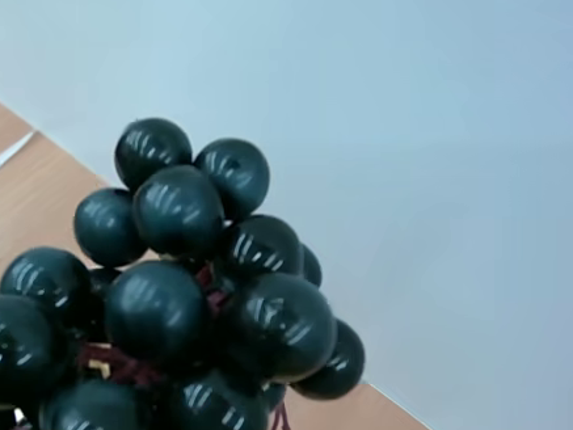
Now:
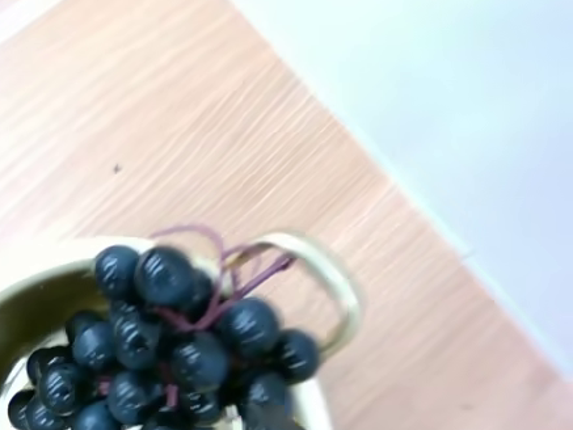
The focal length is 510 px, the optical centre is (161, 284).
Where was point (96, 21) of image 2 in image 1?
[5, 188]
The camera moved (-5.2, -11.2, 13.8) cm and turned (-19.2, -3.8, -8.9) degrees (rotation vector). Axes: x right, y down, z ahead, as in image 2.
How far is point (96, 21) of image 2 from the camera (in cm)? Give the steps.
Match in image 1: (5, 188)
Lens distortion: small
Without the rotation = (5, 188) rotated by (19.2, 3.8, 8.9) degrees = (55, -29)
Shift in y = -29 − 21 = -50 px
Pixels from centre = -29 − 284 = -313 px
Depth = (focal length × move down − pixels from centre × move ahead) / shift = (510 × (-11.2) − (-313) × 13.8) / (-50) = (-5712 − (-4319.4)) / (-50) = -1392.6 / (-50) = 27.9 cm
